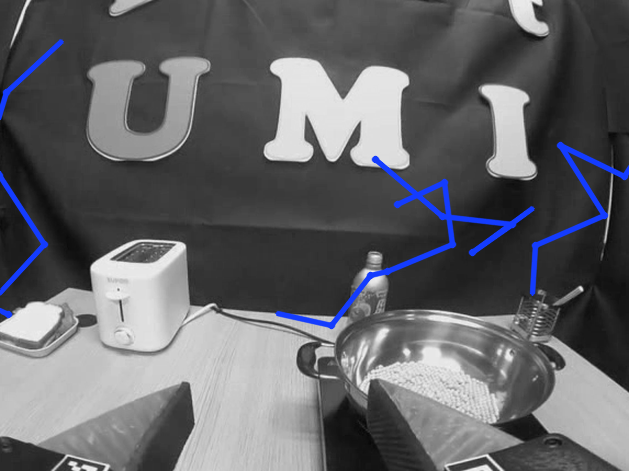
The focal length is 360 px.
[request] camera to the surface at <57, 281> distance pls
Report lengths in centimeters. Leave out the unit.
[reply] 70.8
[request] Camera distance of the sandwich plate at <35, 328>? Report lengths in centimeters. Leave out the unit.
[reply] 40.5
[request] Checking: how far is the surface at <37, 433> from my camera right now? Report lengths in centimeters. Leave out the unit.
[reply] 24.1
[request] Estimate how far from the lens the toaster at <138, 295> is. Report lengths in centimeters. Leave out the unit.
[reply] 45.5
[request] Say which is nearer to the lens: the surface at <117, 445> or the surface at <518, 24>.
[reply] surface at <117, 445>
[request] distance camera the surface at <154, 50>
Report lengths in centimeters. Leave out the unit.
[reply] 67.4
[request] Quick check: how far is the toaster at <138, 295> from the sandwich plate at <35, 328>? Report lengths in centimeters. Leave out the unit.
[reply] 20.2
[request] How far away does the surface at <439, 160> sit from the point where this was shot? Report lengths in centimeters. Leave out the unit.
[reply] 79.9
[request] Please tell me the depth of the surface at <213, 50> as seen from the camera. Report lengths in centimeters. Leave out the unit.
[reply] 69.9
